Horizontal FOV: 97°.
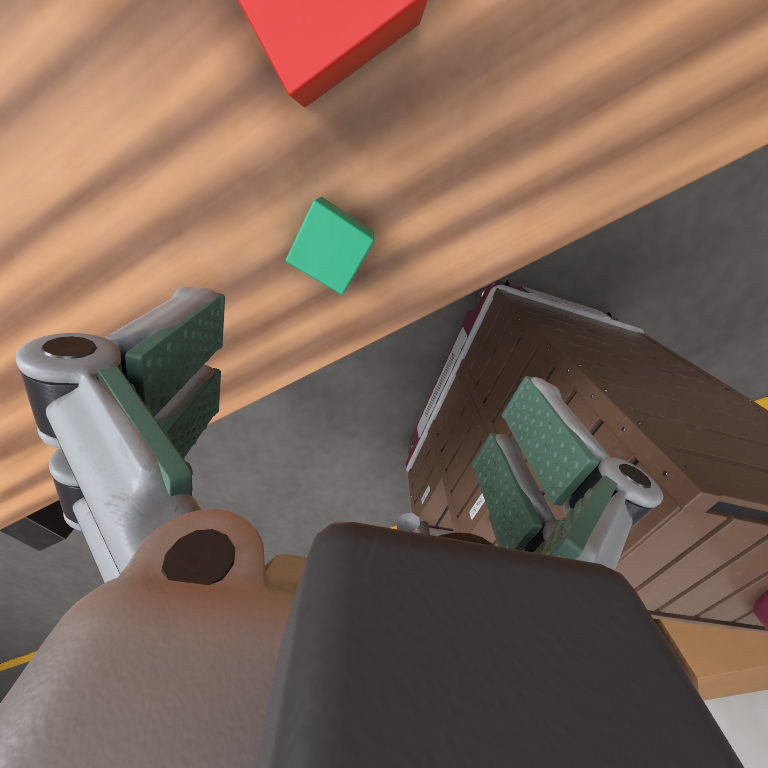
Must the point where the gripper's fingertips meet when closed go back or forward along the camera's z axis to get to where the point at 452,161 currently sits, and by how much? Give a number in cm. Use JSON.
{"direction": "forward", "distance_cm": 11.9}

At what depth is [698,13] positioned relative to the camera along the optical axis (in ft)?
0.707

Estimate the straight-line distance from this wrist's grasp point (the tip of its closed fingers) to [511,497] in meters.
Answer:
0.066

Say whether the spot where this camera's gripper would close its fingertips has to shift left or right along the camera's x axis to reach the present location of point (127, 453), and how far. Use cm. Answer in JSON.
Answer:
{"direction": "left", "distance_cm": 3.6}

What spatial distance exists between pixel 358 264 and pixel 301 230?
0.154 feet

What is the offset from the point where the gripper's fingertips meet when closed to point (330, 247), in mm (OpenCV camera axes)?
(-34, -105, 117)

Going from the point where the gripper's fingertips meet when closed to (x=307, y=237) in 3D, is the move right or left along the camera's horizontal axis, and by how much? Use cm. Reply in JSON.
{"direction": "left", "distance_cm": 5.0}

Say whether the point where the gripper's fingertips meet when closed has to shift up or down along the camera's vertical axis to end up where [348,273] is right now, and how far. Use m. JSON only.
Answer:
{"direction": "up", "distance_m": 0.089}

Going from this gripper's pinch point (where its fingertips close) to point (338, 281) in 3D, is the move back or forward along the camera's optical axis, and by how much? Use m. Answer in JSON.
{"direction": "forward", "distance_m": 0.131}

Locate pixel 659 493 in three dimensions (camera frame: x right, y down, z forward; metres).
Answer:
(0.072, 0.029, 0.089)

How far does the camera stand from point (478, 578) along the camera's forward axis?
0.091 ft

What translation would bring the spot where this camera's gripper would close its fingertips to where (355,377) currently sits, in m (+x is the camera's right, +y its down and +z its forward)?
(-0.100, -0.028, 1.134)

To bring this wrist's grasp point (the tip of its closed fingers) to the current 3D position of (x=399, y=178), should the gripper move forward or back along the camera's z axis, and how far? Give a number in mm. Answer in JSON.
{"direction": "forward", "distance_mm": 124}

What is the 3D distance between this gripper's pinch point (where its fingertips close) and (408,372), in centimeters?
113.3

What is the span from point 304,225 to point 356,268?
1.85 inches

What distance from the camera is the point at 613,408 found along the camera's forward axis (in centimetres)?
47.7

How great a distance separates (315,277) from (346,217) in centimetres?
5.0

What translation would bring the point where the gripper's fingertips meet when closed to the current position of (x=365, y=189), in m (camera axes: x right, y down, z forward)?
(-0.008, -0.154, 0.128)

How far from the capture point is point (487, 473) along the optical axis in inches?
5.58

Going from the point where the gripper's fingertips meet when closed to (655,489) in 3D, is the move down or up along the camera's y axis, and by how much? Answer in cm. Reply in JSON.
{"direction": "down", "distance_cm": 2.4}
